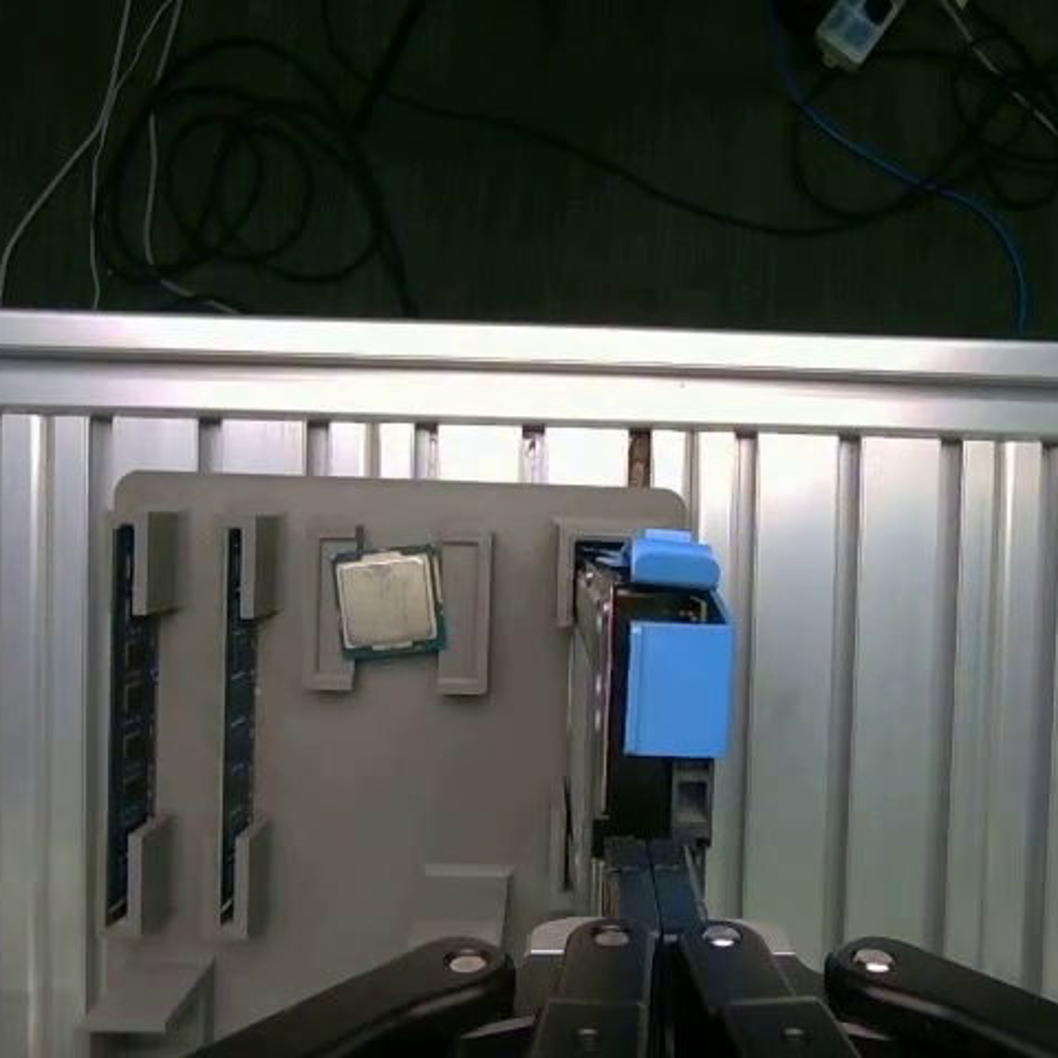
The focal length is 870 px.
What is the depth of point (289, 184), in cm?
113.4
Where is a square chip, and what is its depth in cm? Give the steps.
Location: (389, 589)
Edges: (384, 549), (394, 652)
Span in pixels = √((394 − 384)² + (652 − 549)²) = 103 px
Real span ≈ 3.6 cm
Distance from the camera = focal length × real span ÷ span in pixels = 870 × 3.6 ÷ 103 = 30.4 cm
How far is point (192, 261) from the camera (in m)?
1.135
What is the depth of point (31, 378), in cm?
31.8
